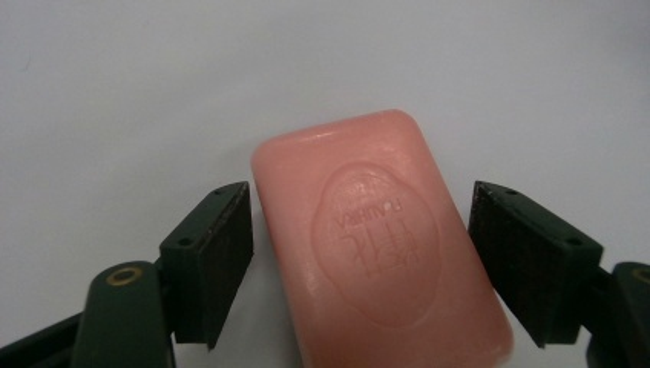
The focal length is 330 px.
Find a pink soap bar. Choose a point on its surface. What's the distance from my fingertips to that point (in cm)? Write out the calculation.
Where the fingertips would meet: at (353, 206), depth ≈ 11.4 cm
Pink soap bar: at (393, 304), depth ≈ 8.2 cm
Ahead = object depth - fingertip depth = 8.2 - 11.4 = -3.2 cm
Right of the fingertips ≈ 0.7 cm
Down from the fingertips ≈ 2.2 cm
Straight-line distance = √(ahead² + right² + down²) = √((-3.2)² + 0.7² + 2.2²) = 3.9 cm
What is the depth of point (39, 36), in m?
0.138
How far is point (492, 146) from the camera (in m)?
0.132
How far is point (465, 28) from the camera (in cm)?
15.2
